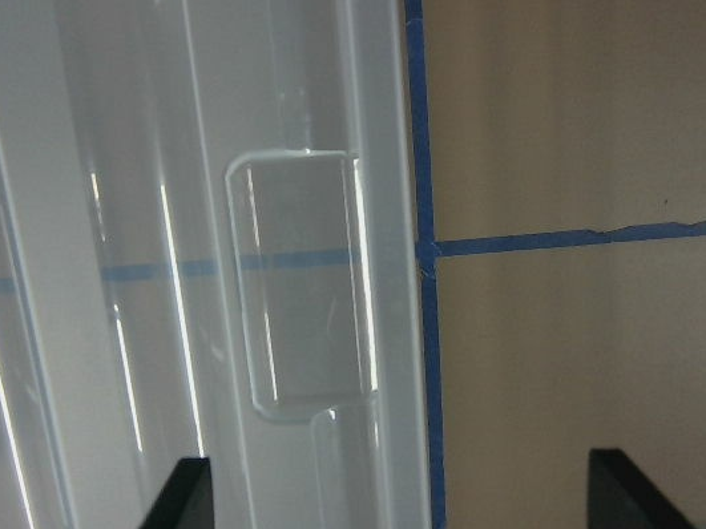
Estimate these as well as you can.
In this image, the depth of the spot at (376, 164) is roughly 0.201 m.
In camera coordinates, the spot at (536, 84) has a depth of 0.363 m.
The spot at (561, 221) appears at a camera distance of 0.384 m.
